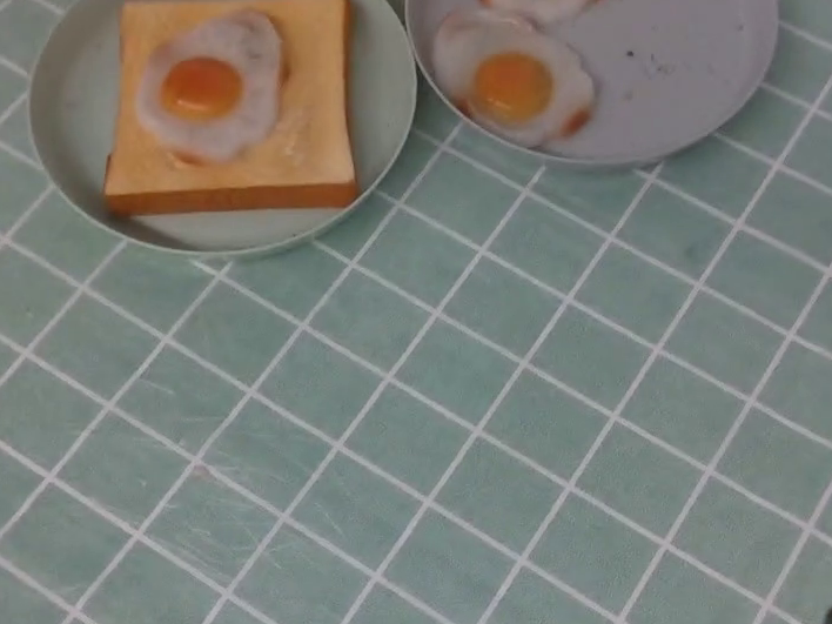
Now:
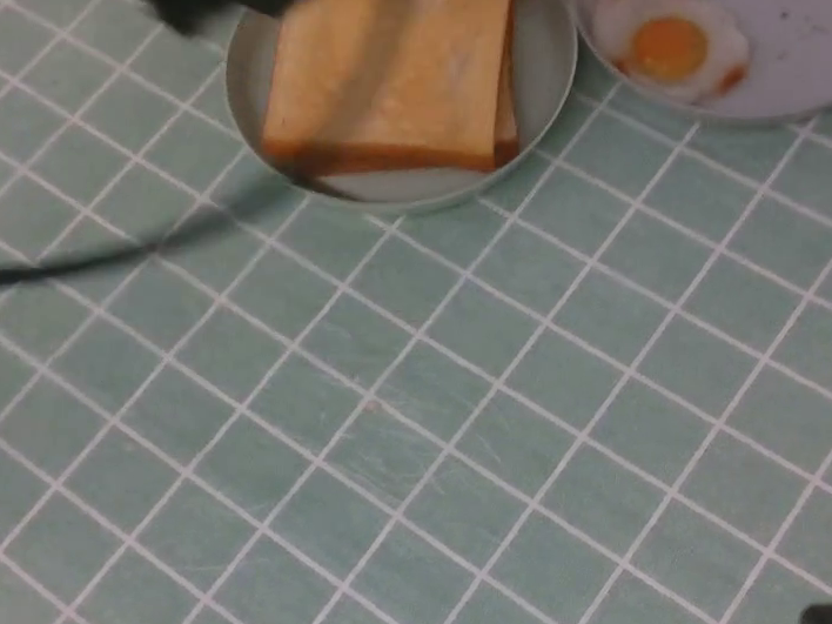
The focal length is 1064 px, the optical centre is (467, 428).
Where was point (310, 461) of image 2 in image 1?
[129, 535]
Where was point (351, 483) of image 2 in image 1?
[176, 559]
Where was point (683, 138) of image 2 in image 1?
[528, 181]
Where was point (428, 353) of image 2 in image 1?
[261, 412]
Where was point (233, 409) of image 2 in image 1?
[40, 478]
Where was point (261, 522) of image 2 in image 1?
[73, 605]
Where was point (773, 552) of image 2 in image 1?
[624, 622]
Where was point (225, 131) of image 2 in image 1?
[28, 163]
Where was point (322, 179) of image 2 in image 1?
[141, 219]
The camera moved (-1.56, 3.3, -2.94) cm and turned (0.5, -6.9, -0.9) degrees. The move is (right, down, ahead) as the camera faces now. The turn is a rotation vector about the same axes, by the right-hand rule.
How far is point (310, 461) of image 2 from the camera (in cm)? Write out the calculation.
Match in image 1: (129, 535)
Lens distortion: small
Corrected for the turn = (129, 535) rotated by (-0.5, 6.9, 0.9) degrees = (264, 537)
Shift in y = 537 - 461 = 76 px
Pixels from centre = 537 - 428 = 109 px
Depth = (focal length * move down - pixels from centre * move ahead) / shift = (1064 * 3.3 - 109 * (-2.94)) / 76 = (3511.2 - (-320.46)) / 76 = 3831.66 / 76 = 50.4 cm
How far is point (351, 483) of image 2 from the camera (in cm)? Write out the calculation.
Match in image 1: (176, 559)
Lens distortion: small
Corrected for the turn = (176, 559) rotated by (-0.5, 6.9, 0.9) degrees = (308, 562)
Shift in y = 562 - 483 = 79 px
Pixels from centre = 562 - 428 = 134 px
Depth = (focal length * move down - pixels from centre * move ahead) / shift = (1064 * 3.3 - 134 * (-2.94)) / 79 = (3511.2 - (-393.96)) / 79 = 3905.16 / 79 = 49.4 cm
